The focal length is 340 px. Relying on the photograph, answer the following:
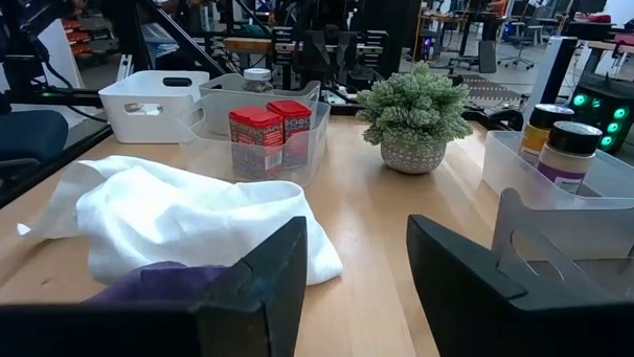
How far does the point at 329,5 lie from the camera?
1.697ft

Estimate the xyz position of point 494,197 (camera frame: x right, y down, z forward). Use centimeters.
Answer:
(22.9, 2.4, 43.5)

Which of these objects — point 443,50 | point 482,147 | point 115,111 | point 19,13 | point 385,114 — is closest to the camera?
point 385,114

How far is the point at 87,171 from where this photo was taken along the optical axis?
296mm

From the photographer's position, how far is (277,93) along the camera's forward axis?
2.022 feet

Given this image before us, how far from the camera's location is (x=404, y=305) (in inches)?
10.43

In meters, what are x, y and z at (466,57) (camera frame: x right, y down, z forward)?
(1.995, -1.625, 4.500)

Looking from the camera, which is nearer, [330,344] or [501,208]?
[330,344]

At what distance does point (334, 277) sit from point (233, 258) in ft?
0.285

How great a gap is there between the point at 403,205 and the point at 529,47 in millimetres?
5365

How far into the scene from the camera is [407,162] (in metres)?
0.475

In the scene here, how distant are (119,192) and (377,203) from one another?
10.33 inches

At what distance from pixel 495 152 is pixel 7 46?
0.990 metres

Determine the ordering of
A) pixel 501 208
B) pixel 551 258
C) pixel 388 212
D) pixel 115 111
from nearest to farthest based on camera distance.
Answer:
pixel 551 258 < pixel 501 208 < pixel 388 212 < pixel 115 111

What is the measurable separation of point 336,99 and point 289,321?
74.9 centimetres

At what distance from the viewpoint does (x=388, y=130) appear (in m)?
0.475

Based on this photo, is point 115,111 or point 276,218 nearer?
point 276,218

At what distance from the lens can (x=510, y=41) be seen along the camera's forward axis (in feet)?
15.352

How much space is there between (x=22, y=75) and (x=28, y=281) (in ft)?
2.315

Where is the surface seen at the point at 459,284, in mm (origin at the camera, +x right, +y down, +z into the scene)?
(30, 22, 71)

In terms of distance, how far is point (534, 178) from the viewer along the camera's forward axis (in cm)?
38.1

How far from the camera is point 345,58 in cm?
52.7

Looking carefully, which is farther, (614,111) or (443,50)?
(443,50)
